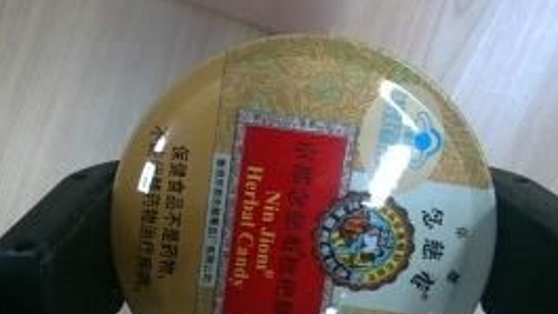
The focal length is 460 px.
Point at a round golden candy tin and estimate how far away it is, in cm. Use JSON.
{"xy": [304, 213], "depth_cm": 8.0}
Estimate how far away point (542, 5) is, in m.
0.207
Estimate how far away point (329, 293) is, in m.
0.082
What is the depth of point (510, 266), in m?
0.081
